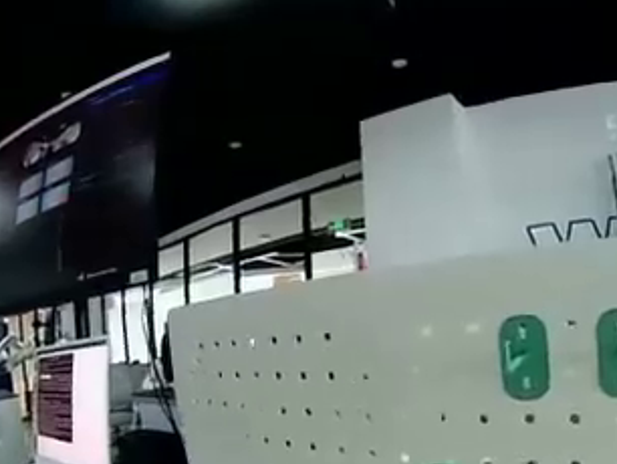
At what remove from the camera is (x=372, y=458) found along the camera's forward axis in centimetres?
24.2

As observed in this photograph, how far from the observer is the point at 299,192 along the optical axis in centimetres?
448.6

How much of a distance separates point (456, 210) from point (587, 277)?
2620 millimetres

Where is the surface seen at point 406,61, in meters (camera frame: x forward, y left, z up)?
(2.567, -0.549, 1.119)

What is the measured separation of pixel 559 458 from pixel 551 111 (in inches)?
111.69

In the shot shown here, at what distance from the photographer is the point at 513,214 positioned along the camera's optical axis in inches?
98.63

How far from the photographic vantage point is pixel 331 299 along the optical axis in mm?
277

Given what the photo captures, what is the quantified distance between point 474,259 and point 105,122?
0.620 metres

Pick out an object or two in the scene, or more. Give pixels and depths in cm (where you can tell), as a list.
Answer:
- dark wall screen (67,194)
- mounted hooks (525,360): 18.7 cm

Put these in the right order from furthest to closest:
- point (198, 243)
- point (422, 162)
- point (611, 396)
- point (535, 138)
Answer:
1. point (198, 243)
2. point (422, 162)
3. point (535, 138)
4. point (611, 396)

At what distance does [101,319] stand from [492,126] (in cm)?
516.8

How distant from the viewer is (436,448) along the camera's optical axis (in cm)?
21.3

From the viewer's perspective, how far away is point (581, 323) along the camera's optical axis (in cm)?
17.1

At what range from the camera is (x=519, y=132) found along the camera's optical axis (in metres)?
2.557

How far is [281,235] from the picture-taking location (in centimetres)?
461.0

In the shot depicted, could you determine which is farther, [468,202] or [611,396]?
[468,202]

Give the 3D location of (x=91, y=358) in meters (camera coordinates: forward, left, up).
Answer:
(0.655, 0.390, -0.185)

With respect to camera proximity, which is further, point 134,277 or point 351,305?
point 134,277
